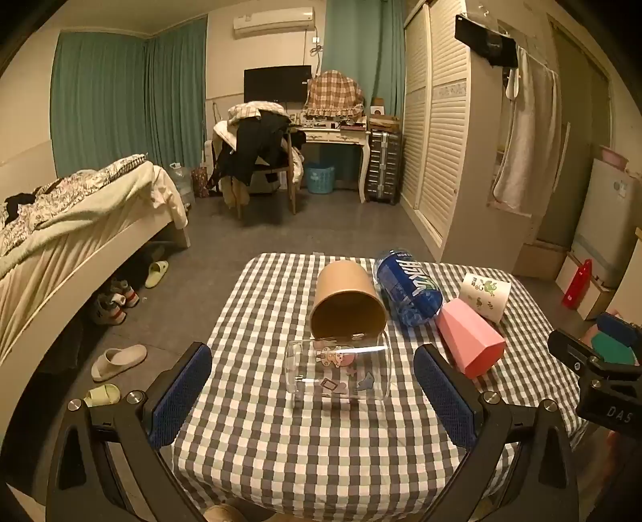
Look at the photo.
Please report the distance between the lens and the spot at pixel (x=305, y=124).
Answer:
208.4cm
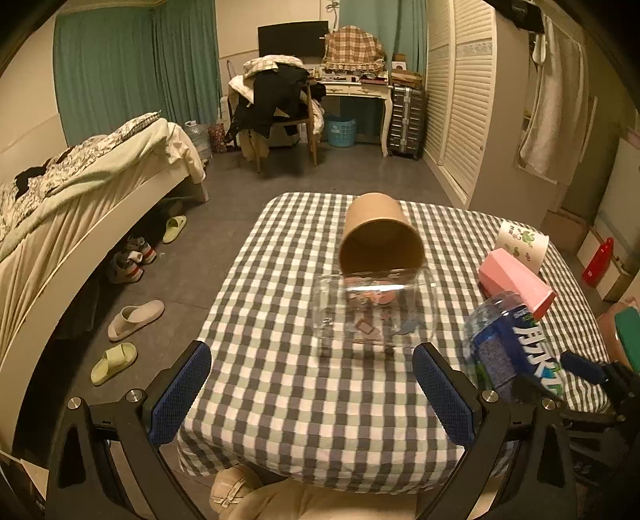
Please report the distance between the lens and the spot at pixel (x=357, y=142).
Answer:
235.9cm
